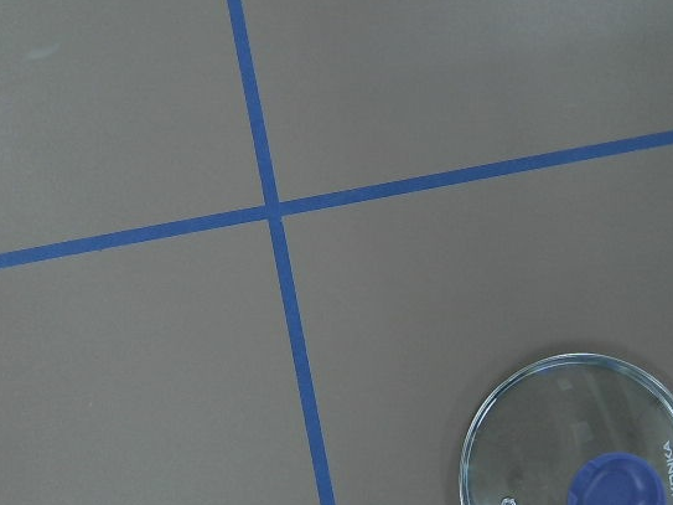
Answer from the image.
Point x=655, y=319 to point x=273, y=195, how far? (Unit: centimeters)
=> 29.3 cm.
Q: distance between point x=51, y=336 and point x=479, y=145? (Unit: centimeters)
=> 33.4 cm.
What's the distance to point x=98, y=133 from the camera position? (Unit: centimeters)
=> 41.8 cm.
